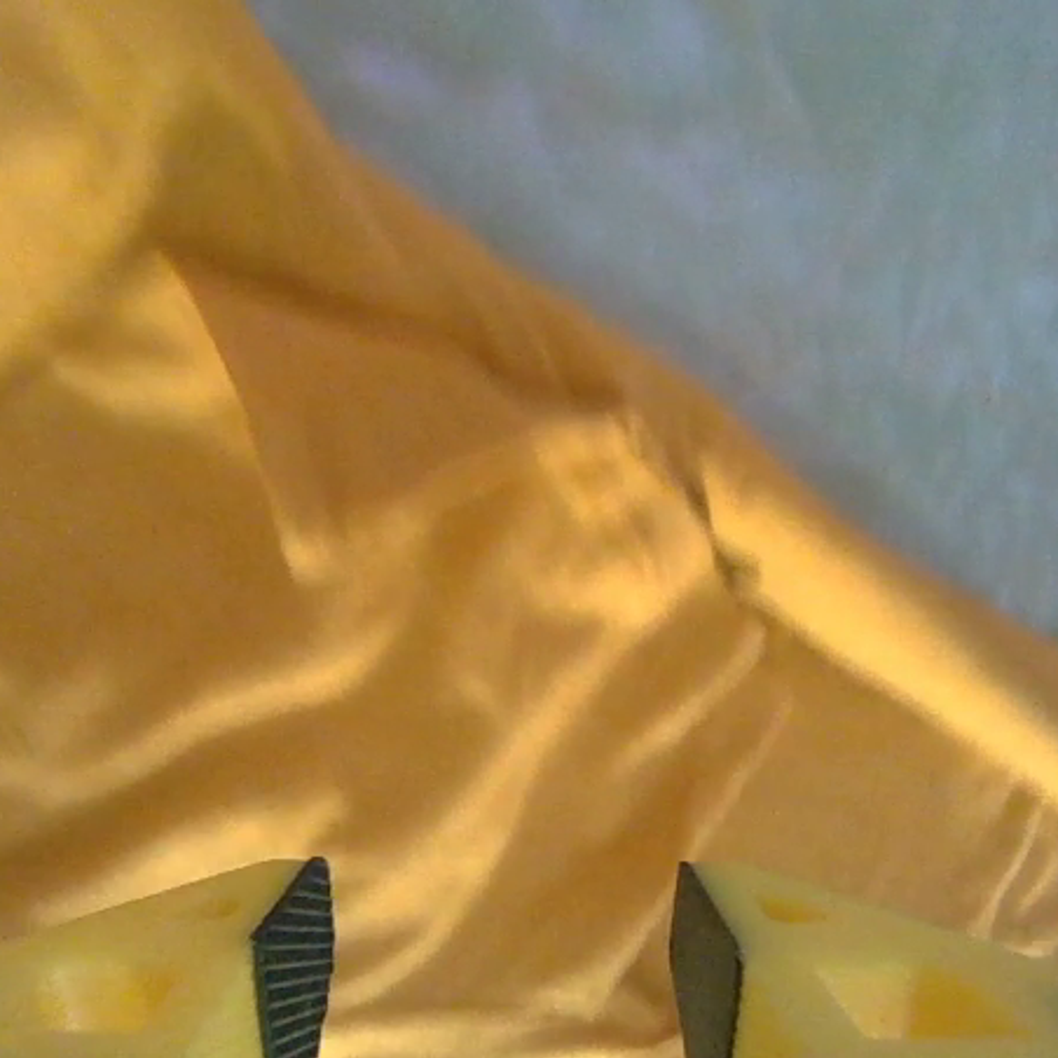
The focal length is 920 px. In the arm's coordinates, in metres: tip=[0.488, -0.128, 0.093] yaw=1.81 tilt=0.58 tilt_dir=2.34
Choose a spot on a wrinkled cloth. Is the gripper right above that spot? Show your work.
Wrinkled cloth: pixel (204, 525)
Spot straight below the gripper: (287, 643)
Gap right in the picture ≈ -0.013 m
Gap up in the picture ≈ 0.023 m
Picture right, in the arm's axes = (cos(yaw), sin(yaw)) = (cos(1.81), sin(1.81)) = (-0.237, 0.972)
Picture up, in the arm's axes = (-sin(yaw), cos(yaw)) = (-0.972, -0.237)
Move = gap right × picture right + gap up × picture up = -0.013 × (-0.237, 0.972) + 0.023 × (-0.972, -0.237) = (-0.019, -0.018) m
New position = tip + move = (0.488, -0.128) + (-0.019, -0.018) = (0.469, -0.146) m
Distance to move = √((-0.019)² + (-0.018)²) = 0.026 m
Lined up (within 0.02 m)? 0.026 ≥ 0.02, so no
